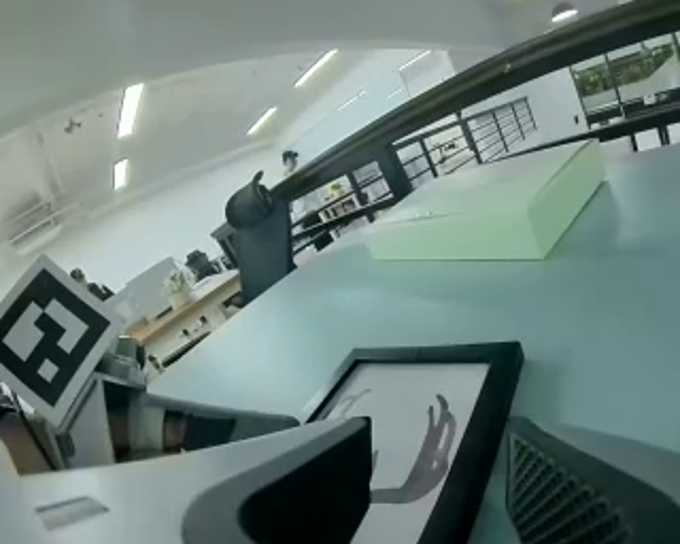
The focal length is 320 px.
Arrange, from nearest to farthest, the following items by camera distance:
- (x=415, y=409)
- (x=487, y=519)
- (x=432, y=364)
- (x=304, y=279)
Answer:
(x=487, y=519) → (x=415, y=409) → (x=432, y=364) → (x=304, y=279)

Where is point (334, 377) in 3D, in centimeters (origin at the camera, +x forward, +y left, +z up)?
(26.8, 0.7, -8.7)

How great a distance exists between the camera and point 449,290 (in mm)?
316

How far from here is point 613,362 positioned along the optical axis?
0.427ft

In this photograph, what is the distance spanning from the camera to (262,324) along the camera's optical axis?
57.6cm

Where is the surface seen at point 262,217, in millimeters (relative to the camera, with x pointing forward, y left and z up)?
(1280, 304, 207)

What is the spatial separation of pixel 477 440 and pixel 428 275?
0.26 m

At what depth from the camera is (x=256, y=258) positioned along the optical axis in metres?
1.35

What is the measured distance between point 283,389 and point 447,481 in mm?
219

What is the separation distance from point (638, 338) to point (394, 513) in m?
0.16

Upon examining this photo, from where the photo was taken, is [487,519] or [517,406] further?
[517,406]

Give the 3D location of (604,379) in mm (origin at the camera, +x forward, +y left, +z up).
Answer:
(126, -134, -60)

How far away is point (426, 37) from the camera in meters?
3.46

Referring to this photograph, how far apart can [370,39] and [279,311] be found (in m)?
3.53

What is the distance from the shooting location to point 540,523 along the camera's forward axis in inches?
2.38

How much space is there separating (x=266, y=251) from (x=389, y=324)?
102.1 centimetres

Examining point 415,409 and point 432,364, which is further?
point 432,364

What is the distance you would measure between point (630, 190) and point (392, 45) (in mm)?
3931

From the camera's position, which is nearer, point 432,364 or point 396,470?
point 396,470

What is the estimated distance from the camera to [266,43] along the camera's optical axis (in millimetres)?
2369

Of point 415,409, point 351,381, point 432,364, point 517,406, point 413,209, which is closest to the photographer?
point 517,406

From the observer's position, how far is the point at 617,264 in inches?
7.52

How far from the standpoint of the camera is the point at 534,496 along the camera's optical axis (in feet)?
0.21
